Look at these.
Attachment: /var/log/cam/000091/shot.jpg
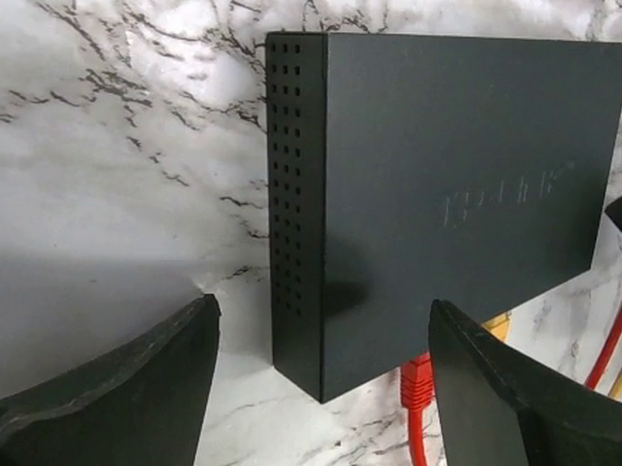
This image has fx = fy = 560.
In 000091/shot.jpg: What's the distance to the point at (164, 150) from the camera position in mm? 134 mm, roughly.
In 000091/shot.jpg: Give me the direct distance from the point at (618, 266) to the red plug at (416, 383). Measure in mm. roughly 206 mm
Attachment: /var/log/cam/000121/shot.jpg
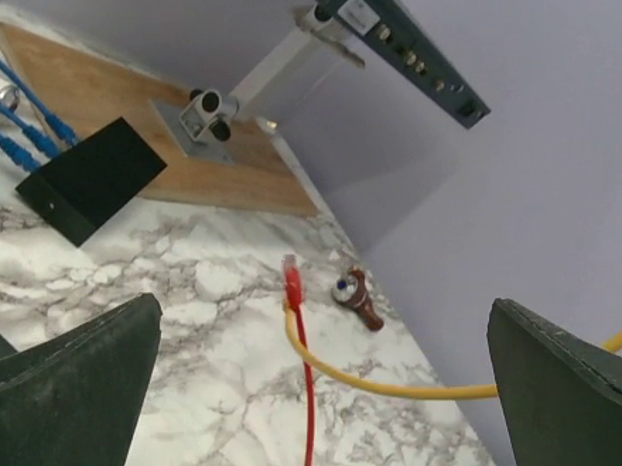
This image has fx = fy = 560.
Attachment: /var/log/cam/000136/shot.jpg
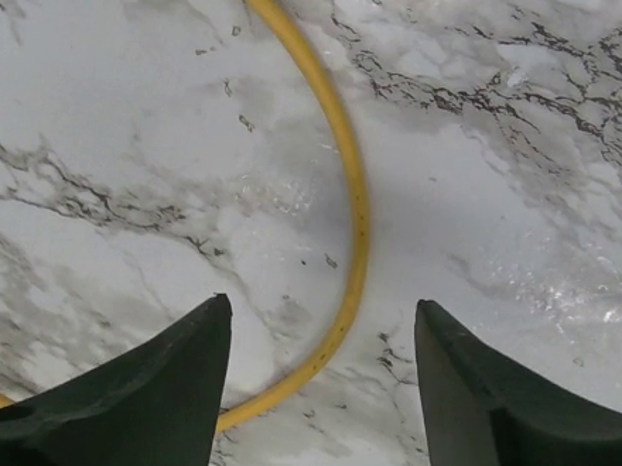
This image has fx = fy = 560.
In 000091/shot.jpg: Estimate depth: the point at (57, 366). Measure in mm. That's 132 mm.
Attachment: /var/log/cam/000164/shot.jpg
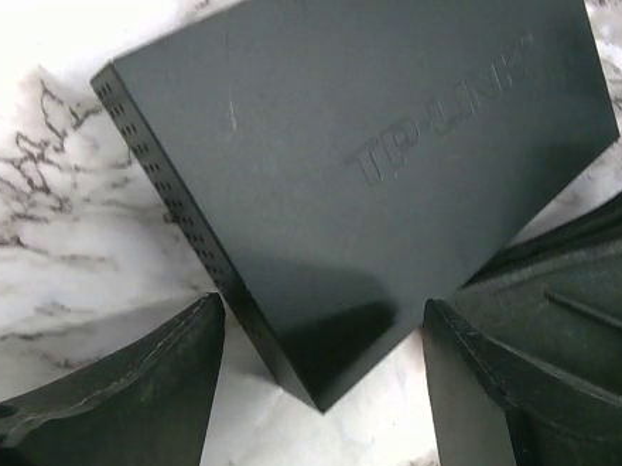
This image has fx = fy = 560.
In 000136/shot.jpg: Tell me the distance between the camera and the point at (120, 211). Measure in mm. 206 mm or so.
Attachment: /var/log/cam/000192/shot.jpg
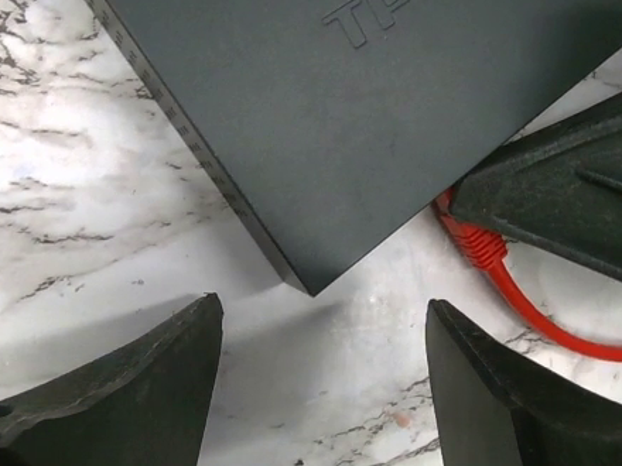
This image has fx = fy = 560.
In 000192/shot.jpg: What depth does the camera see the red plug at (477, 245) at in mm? The red plug at (477, 245) sits about 168 mm away.
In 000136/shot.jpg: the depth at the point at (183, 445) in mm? The camera is 105 mm from the point at (183, 445).
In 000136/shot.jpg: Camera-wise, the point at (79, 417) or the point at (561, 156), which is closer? The point at (79, 417) is closer to the camera.
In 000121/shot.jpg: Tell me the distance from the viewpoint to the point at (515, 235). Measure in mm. I'd say 835 mm.
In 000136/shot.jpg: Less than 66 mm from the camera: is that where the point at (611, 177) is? no
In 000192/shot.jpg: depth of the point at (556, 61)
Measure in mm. About 158 mm from the camera.
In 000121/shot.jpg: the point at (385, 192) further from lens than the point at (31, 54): yes
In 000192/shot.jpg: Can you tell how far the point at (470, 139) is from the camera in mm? It's 149 mm away.
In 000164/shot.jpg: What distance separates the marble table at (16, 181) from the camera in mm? About 129 mm from the camera.
